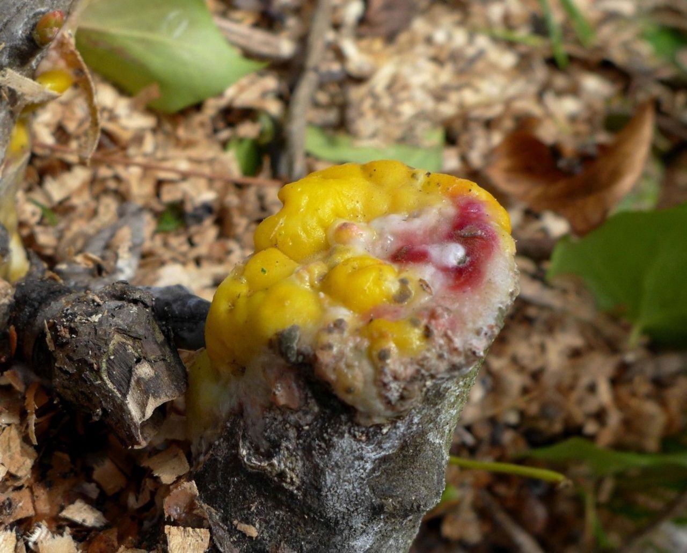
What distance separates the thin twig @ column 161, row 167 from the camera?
225 mm
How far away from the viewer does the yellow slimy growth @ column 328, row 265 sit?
144 mm
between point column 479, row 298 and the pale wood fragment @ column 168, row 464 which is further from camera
the pale wood fragment @ column 168, row 464
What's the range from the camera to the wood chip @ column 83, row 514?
164 mm
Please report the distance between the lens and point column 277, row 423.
144 mm
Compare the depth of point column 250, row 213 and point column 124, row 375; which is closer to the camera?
point column 124, row 375
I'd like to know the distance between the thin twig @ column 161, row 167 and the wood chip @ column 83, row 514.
86 mm
